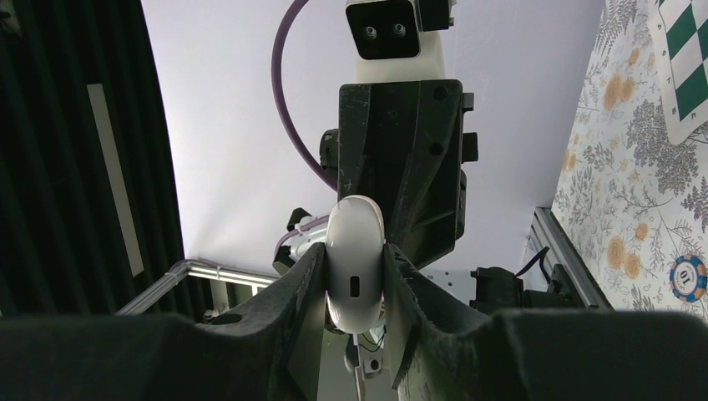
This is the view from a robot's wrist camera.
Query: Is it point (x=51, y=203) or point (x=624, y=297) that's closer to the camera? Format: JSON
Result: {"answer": "point (x=624, y=297)"}
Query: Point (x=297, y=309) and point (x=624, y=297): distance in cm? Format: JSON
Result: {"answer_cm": 45.1}
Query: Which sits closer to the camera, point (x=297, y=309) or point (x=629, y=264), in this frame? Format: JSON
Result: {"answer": "point (x=297, y=309)"}
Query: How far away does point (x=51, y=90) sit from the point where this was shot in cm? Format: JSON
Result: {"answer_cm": 165.7}
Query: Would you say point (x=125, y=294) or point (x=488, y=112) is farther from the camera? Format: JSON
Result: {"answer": "point (x=125, y=294)"}
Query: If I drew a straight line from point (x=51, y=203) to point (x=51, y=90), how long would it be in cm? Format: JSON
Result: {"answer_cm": 53.3}
